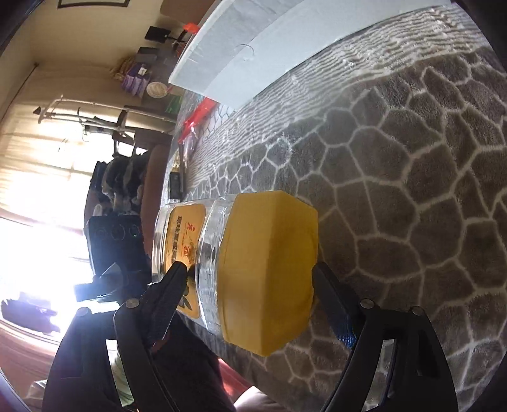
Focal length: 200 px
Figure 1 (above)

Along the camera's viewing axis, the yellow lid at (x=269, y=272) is 4 inches out.
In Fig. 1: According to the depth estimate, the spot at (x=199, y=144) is 15 inches from the camera.
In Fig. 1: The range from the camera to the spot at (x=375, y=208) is 4 inches.
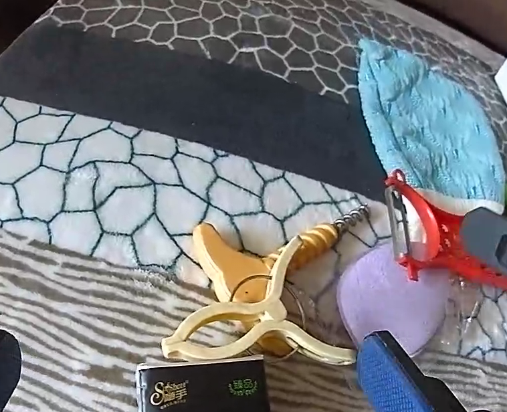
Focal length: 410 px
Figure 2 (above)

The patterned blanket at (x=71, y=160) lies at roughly 9 inches from the camera.
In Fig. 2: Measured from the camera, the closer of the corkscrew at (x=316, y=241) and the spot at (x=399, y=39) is the corkscrew at (x=316, y=241).
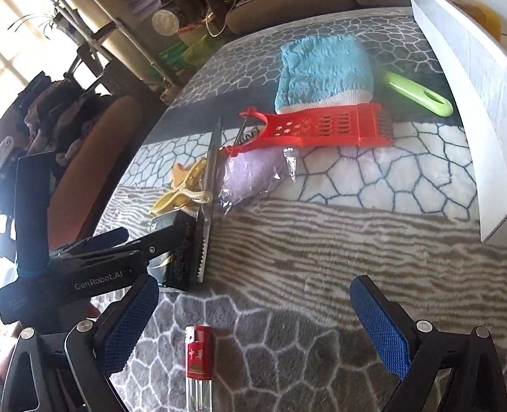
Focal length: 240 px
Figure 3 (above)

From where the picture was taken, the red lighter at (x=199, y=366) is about 6 inches away.
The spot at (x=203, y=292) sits 8 inches from the camera.
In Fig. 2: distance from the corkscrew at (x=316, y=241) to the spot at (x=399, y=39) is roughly 13 inches
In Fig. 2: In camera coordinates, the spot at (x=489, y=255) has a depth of 5 inches.
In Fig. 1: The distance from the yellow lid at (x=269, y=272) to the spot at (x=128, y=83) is 91 inches.
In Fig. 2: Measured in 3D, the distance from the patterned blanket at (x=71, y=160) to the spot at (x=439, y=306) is 9 inches.
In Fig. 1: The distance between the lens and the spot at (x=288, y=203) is 4 inches.
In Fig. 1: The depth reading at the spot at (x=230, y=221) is 4 inches.
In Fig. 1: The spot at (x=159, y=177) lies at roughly 42 inches from the camera.
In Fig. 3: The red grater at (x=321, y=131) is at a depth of 8 inches.
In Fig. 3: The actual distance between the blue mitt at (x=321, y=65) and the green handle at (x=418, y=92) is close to 5 inches.
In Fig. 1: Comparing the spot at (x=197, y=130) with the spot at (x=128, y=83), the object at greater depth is the spot at (x=128, y=83).
